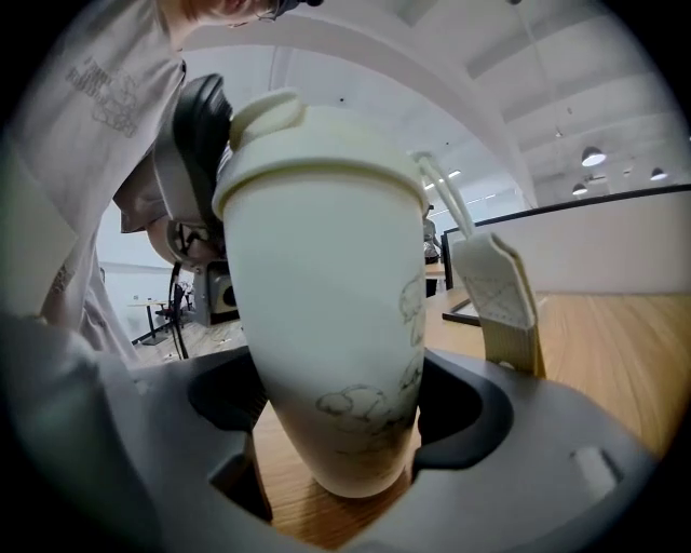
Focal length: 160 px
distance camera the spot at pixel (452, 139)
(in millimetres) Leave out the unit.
2935
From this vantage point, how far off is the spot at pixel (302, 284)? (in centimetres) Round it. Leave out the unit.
5
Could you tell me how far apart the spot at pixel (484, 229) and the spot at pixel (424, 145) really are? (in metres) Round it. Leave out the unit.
4.40
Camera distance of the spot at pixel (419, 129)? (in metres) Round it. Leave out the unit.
2.75
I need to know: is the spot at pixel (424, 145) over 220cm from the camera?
yes
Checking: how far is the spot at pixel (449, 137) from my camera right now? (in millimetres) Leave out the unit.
2895
